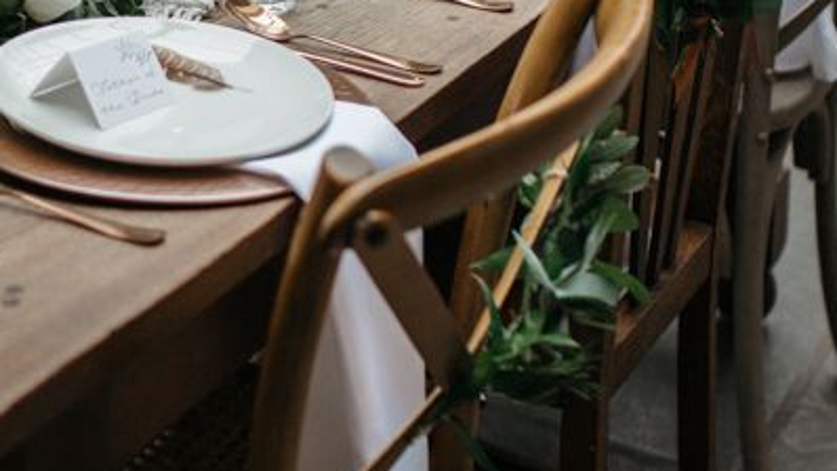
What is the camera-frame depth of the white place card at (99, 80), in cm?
163.1
